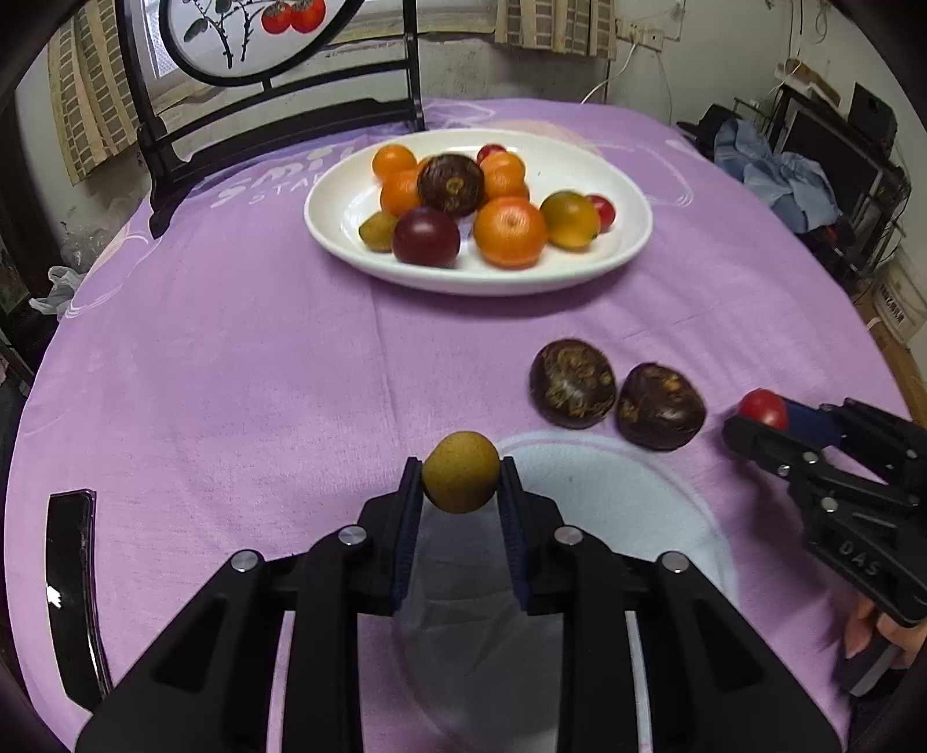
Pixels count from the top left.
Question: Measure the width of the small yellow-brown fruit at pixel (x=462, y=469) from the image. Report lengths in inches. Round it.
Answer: 1 inch

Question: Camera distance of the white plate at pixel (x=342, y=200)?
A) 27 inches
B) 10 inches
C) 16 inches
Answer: B

